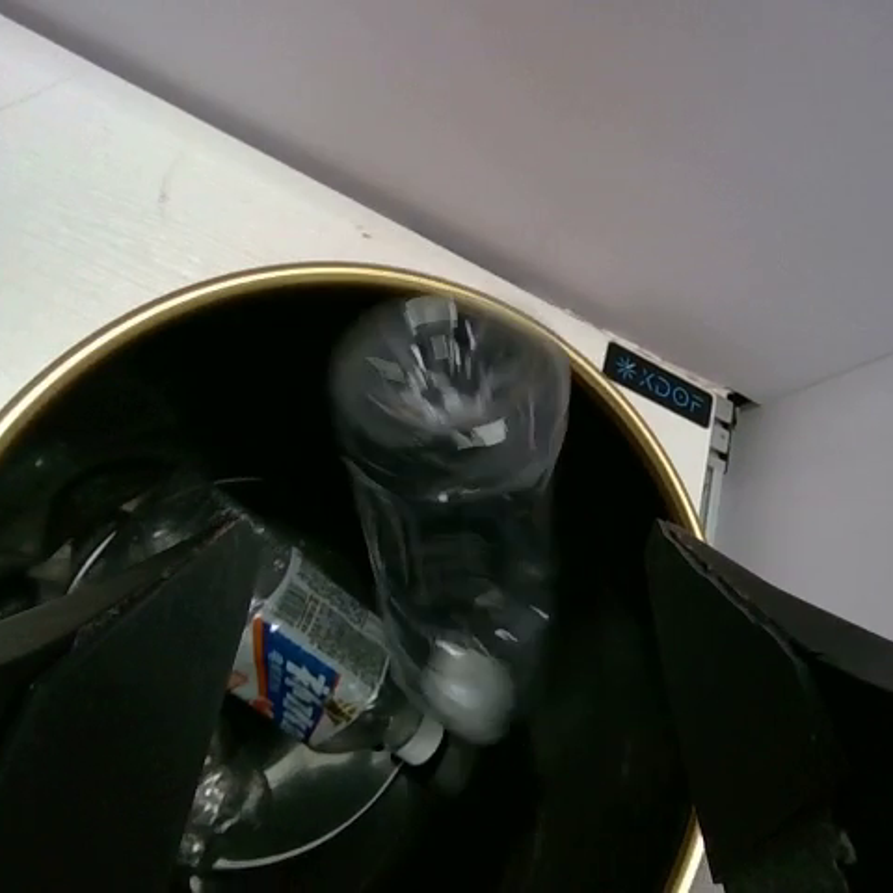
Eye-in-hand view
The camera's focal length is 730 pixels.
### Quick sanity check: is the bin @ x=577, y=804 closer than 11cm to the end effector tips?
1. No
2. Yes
1.

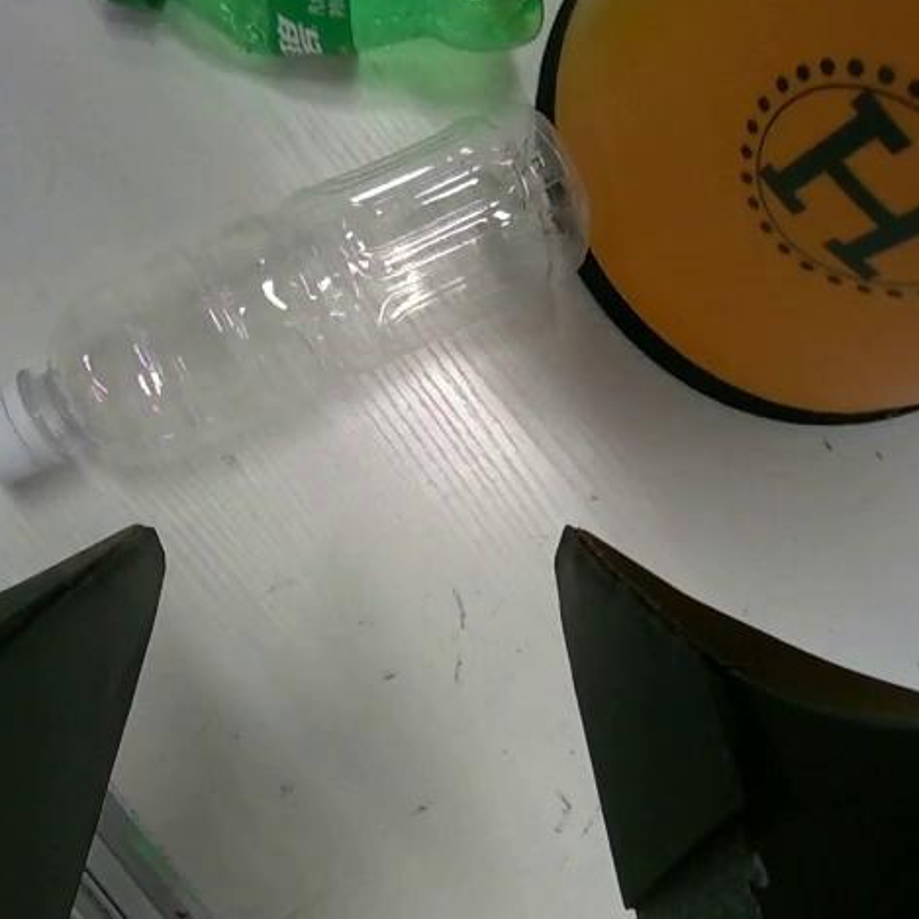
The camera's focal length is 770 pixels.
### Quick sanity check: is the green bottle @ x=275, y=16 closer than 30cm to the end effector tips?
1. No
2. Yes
2.

